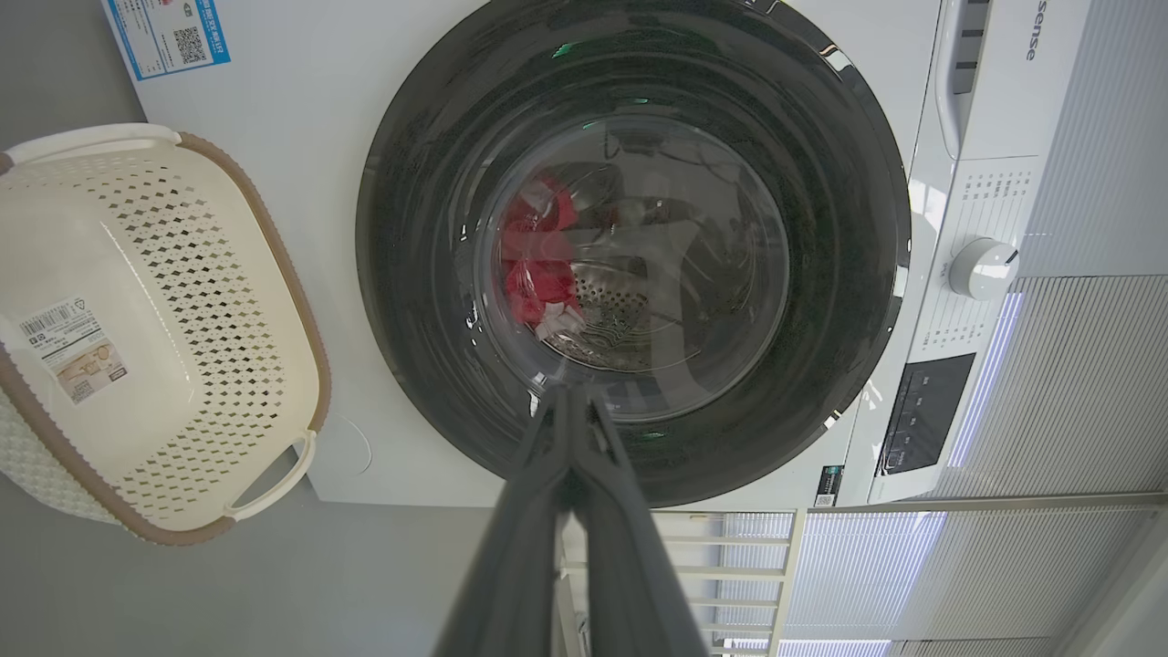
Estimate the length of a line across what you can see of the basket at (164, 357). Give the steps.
Real size ≈ 28.8 cm
Endpoints: (164, 128), (164, 543)
Size in the image = 543 − 128 = 415 px
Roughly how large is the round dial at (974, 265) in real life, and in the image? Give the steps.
Real size ≈ 5.2 cm
Endpoints: (954, 258), (1013, 279)
Size in the image = √((1013 − 954)² + (279 − 258)²) = 63 px
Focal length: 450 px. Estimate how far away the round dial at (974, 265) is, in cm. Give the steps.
Depth = focal length × real size / size in the image = 450 × 5.2 / 63 = 37.1 cm
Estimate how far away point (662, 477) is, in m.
0.433
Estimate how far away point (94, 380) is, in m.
0.348
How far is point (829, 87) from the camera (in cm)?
29.1
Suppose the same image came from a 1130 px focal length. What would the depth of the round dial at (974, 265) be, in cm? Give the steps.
Depth = focal length × real size / size in the image = 1130 × 5.2 / 63 = 93.3 cm
